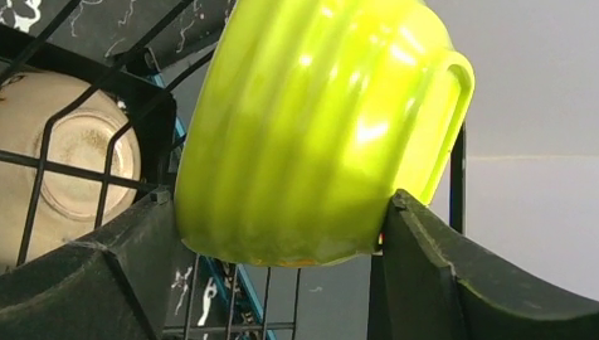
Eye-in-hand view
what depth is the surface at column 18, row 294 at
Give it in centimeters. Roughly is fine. It's about 8 centimeters away.
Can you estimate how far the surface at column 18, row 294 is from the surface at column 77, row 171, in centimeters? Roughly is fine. Close to 19 centimeters.
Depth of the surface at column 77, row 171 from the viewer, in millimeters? The camera is 256 millimeters from the surface at column 77, row 171.
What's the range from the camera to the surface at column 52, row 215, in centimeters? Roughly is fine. Approximately 28 centimeters.
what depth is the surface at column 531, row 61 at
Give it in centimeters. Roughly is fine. Roughly 61 centimeters.
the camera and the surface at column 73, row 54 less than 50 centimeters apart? yes
